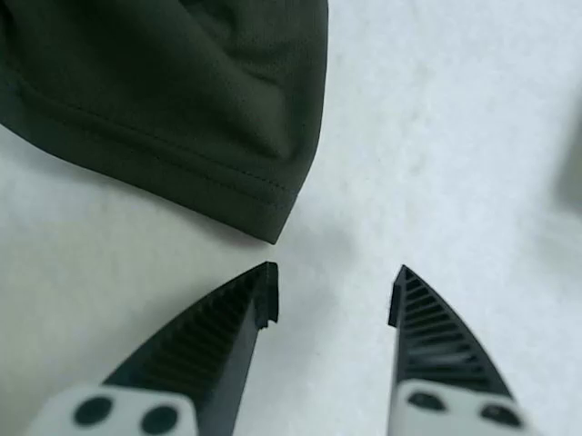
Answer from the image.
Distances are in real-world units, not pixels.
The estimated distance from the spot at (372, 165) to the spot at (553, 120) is 7.5 centimeters.
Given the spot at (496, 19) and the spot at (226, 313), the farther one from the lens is the spot at (496, 19).
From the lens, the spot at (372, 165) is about 15.4 centimeters away.
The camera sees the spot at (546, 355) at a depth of 15.1 centimeters.
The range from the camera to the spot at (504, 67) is 16.3 centimeters.
